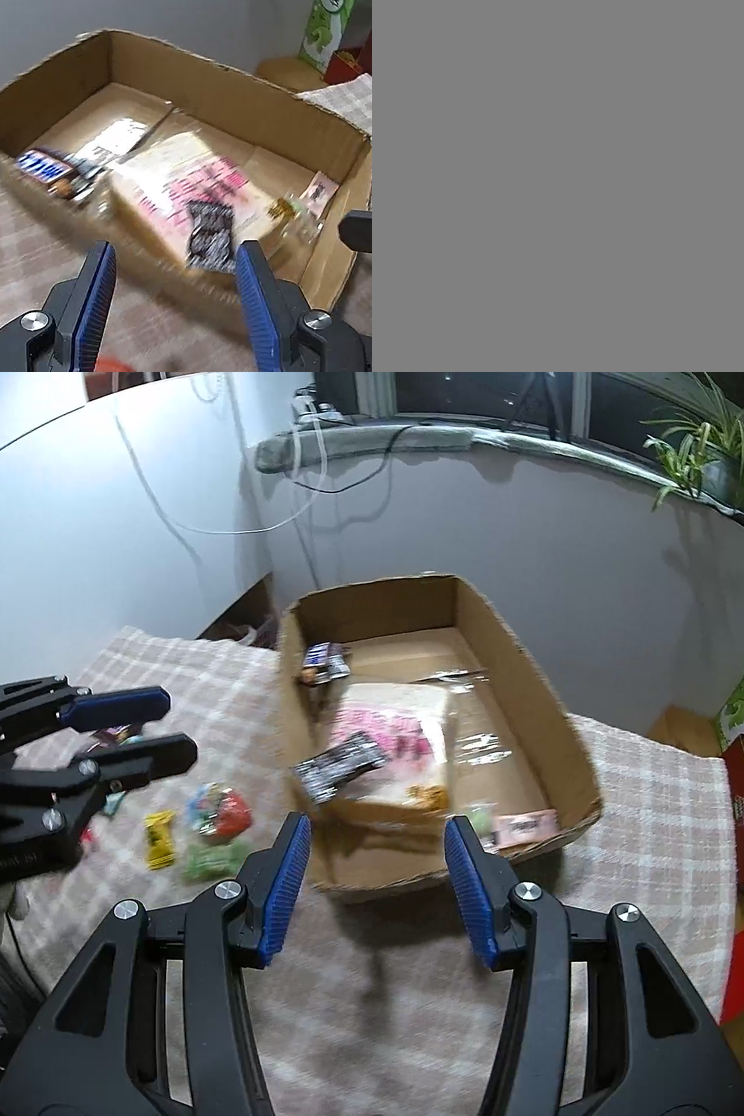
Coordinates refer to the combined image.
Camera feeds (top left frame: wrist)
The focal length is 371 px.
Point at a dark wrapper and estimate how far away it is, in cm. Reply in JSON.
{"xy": [210, 234], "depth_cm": 18.6}
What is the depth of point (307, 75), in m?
0.856
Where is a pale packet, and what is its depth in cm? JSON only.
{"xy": [183, 183], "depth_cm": 22.4}
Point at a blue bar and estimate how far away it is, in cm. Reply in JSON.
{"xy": [45, 168], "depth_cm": 23.1}
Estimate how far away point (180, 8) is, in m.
0.666
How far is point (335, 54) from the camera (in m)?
0.787
